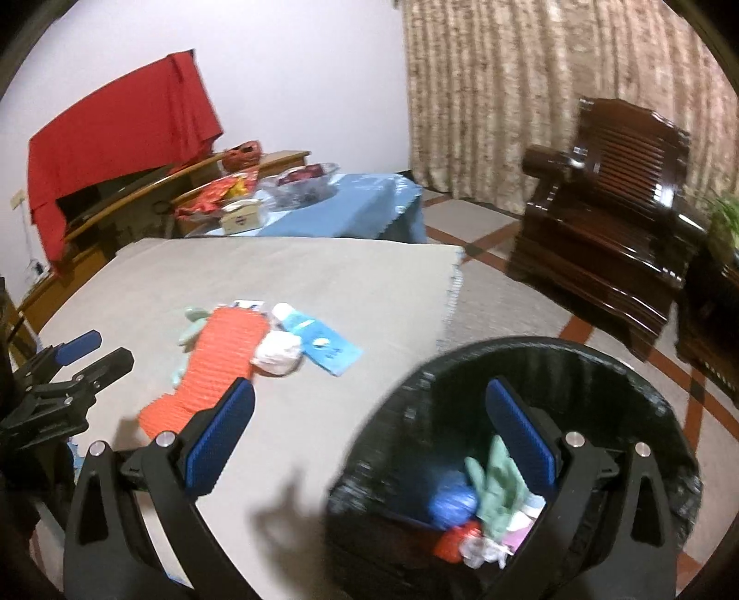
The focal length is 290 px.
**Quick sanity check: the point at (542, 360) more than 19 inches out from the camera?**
No.

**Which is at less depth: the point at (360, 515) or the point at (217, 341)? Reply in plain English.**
The point at (360, 515) is closer to the camera.

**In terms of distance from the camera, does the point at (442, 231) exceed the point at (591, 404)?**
Yes.

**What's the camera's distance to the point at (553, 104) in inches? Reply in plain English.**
46.7 inches or so.

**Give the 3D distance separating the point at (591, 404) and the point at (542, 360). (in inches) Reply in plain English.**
It's about 3.5 inches.

